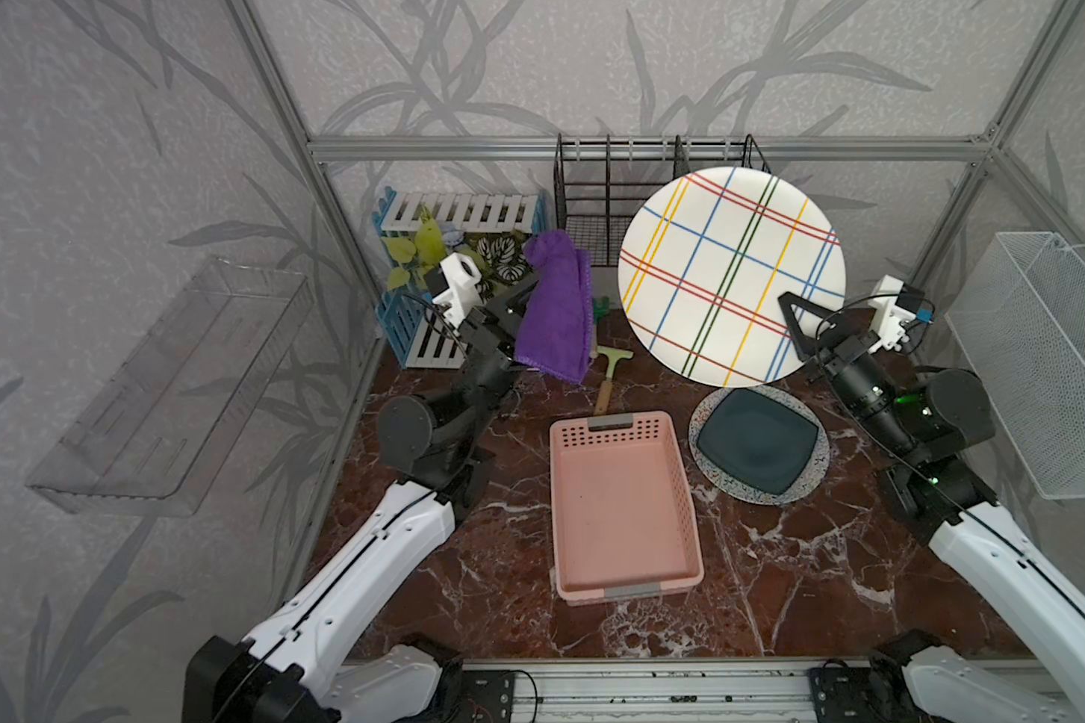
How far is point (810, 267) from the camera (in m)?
0.620
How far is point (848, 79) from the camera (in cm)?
90.1
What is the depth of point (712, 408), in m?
1.043
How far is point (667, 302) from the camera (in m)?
0.614
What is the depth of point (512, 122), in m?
0.943
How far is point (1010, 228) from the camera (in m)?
0.955
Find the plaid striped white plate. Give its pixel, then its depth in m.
(711, 257), 0.624 m
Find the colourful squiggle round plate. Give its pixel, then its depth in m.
(752, 444), 0.975 m
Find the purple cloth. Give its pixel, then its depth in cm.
(555, 330), 51.0 cm
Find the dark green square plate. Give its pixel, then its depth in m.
(757, 441), 0.978 m
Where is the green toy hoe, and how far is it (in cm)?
(606, 388), 106.4 cm
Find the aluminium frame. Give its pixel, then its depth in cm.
(943, 149), 96.1 cm
